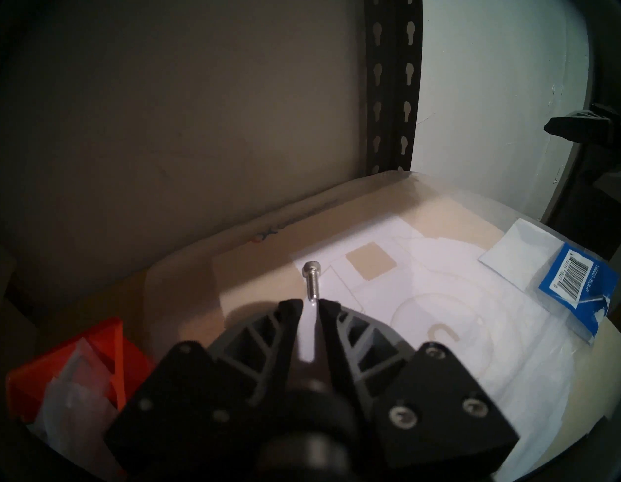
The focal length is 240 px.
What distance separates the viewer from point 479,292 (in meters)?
0.12

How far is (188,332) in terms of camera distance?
0.12 meters

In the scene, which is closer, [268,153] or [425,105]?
[268,153]

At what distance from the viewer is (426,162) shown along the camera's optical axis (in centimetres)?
34.8

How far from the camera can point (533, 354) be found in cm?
8.7

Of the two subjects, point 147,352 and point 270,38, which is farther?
point 270,38

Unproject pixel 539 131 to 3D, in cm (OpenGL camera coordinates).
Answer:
(56.7, 26.9, -47.5)

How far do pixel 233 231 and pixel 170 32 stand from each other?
0.535 feet

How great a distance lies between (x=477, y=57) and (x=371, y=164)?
231 millimetres

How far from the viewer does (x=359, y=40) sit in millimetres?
203

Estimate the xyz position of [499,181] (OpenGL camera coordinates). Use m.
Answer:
(0.438, 0.136, -0.501)

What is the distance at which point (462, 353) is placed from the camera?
3.76 inches

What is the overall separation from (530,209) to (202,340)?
1005 mm

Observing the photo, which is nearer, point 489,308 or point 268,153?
point 489,308

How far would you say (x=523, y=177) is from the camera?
1.828 ft

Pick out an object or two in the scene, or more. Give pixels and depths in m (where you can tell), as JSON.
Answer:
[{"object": "red bin", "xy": [65, 365]}, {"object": "small silver screw", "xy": [310, 280], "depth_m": 0.132}]

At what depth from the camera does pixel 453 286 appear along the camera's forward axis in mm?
121

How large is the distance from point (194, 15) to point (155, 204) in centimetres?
16.0
